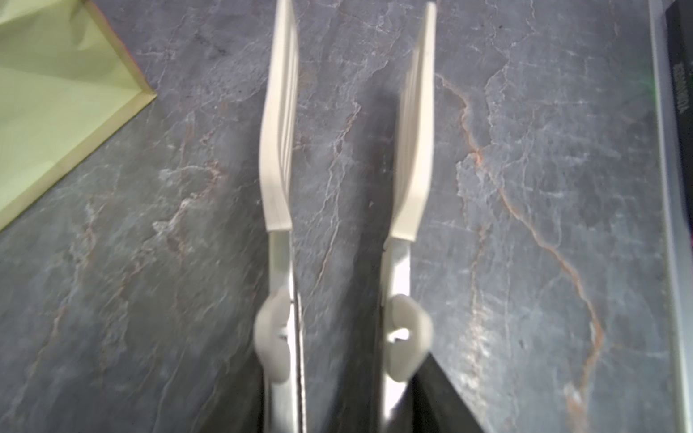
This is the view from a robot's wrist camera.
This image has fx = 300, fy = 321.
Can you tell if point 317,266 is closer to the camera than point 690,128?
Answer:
yes
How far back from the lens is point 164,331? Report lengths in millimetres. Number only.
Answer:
109
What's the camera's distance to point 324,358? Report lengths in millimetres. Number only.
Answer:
110
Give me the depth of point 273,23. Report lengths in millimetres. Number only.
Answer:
188
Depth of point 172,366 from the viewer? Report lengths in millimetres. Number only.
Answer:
105
